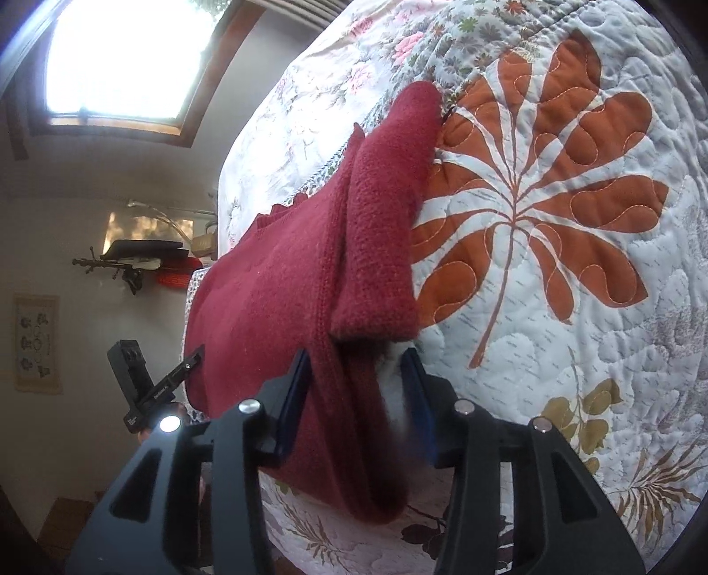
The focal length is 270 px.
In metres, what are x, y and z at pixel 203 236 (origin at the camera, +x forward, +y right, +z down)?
(2.483, -1.597, -0.569)

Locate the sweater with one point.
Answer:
(275, 310)

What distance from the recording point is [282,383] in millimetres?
95

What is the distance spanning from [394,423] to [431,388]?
0.112ft

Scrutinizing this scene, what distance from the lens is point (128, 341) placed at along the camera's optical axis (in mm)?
288

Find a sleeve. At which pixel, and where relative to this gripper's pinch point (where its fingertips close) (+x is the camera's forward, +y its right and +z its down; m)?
(385, 221), offset (-0.029, 0.010, -0.063)

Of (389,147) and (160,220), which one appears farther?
(160,220)

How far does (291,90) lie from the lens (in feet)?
2.310

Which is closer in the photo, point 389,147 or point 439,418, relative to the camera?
point 439,418

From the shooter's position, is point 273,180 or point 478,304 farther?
point 273,180

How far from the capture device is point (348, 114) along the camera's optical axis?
497 mm

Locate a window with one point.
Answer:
[124,58]

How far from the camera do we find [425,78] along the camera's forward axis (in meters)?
0.141

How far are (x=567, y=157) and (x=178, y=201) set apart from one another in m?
3.127

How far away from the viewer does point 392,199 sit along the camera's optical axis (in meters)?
0.104

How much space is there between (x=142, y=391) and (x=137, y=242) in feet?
6.872

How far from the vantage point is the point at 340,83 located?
53.6cm

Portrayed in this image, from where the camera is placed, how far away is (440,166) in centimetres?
11.3

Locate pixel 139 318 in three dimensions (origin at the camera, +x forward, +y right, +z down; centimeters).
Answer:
(188.7, -197.9, 25.2)

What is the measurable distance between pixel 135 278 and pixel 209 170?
1169 millimetres
